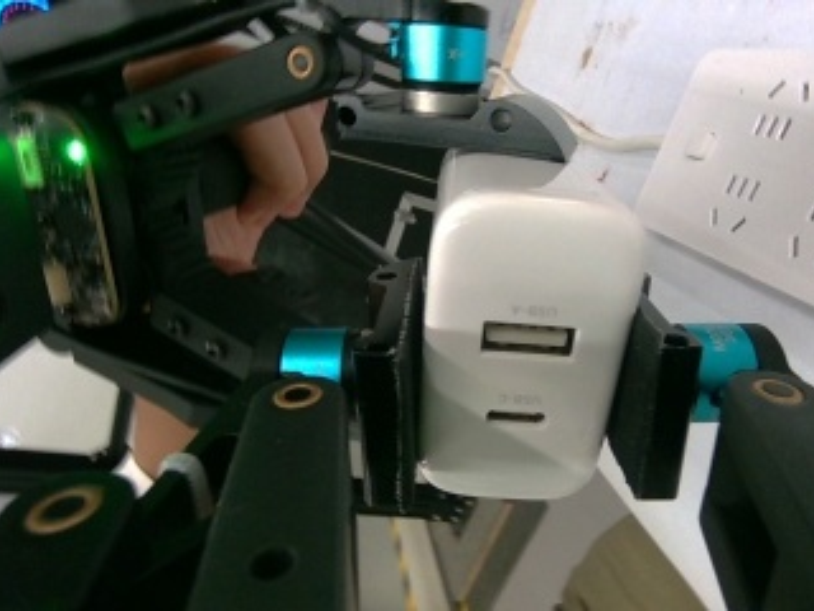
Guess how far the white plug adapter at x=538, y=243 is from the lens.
3.2 inches

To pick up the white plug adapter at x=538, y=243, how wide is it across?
1.2 inches

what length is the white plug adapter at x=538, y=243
2.5 inches

